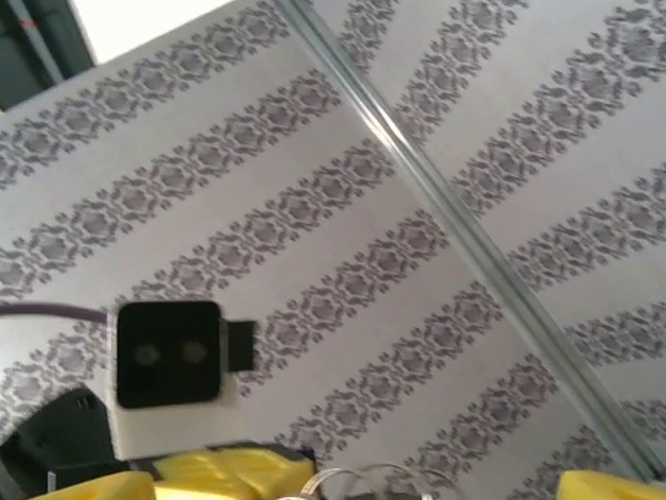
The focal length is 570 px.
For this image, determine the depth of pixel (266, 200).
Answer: About 81.9 cm from the camera.
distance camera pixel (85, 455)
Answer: Looks like 26.5 cm.
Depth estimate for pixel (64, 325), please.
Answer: Roughly 72.6 cm.
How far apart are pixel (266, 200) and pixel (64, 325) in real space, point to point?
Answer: I'd say 31.2 cm.
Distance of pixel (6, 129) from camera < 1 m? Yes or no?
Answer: yes
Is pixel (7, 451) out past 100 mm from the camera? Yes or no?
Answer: yes
